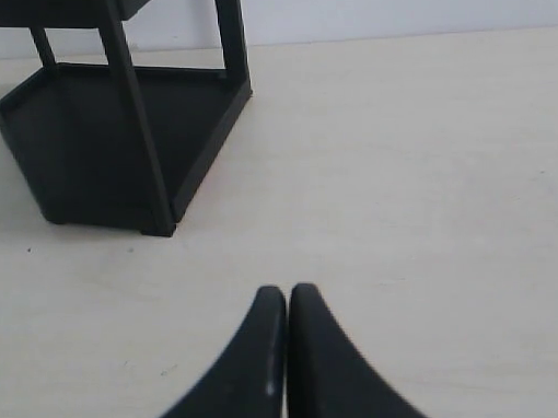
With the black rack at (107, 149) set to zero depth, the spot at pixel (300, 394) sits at -15.2 inches.
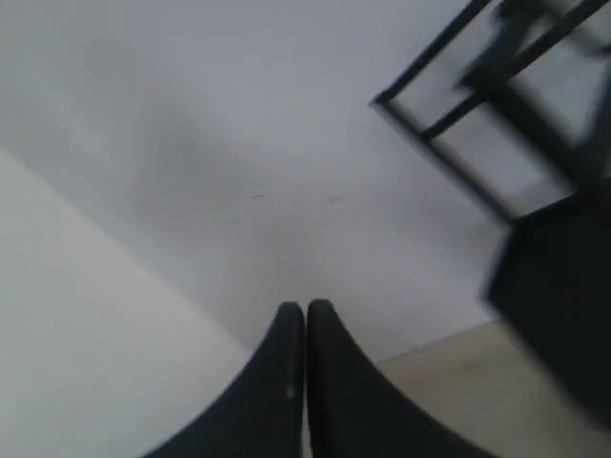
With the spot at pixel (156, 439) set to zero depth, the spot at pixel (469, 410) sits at -11.6 inches.
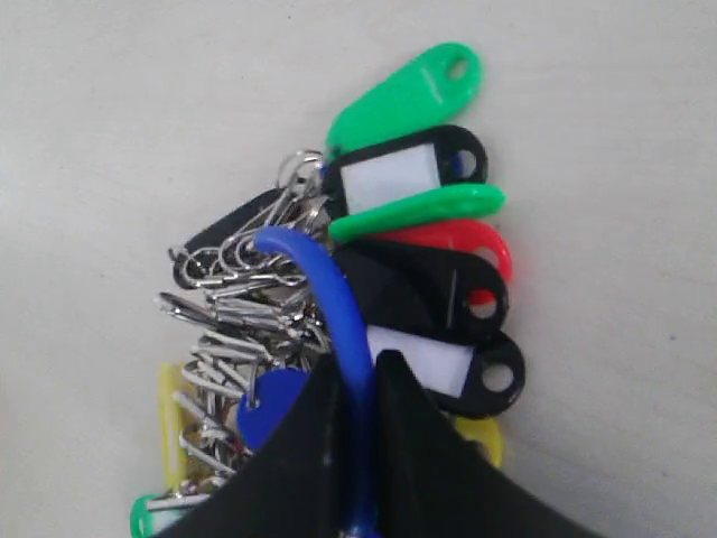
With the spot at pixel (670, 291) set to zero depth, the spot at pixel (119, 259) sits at 5.9 inches.
